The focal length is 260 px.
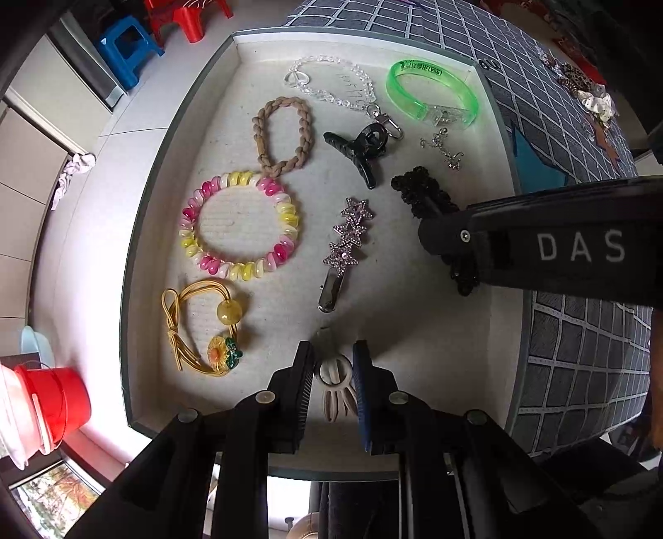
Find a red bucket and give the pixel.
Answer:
(58,398)

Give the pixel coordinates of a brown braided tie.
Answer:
[265, 120]

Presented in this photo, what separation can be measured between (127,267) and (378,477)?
0.160m

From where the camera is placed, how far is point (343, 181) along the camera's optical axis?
0.138 meters

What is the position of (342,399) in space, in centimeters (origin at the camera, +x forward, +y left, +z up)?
(12.5, -0.4, -6.1)

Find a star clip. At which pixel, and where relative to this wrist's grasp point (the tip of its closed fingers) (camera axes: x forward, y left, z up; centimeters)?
[348, 232], offset (0.1, -0.8, 6.1)

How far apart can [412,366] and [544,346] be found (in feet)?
0.385

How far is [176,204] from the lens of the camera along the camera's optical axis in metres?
0.127

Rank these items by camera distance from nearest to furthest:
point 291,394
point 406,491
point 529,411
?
point 406,491 → point 291,394 → point 529,411

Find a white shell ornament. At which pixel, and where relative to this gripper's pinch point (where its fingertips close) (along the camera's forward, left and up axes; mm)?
[336, 390], offset (-6, -1, -21)

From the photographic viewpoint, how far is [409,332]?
0.435ft

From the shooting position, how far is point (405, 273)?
13.5 cm

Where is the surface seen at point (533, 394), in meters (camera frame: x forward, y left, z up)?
(0.137, -0.152, -0.085)

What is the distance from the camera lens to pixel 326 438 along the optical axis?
0.122 meters

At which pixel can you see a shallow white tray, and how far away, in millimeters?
[394, 311], 133 millimeters

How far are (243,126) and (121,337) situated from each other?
0.149 m

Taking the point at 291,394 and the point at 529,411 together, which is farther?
the point at 529,411

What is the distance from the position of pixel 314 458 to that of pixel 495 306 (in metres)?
0.135

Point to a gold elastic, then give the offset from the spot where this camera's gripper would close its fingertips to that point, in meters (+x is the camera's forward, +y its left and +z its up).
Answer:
(228, 311), offset (-0.011, 0.052, 0.021)

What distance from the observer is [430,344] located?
133mm

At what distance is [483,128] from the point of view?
14.1 centimetres

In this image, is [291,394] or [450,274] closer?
[291,394]

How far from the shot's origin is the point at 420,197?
13.4 centimetres
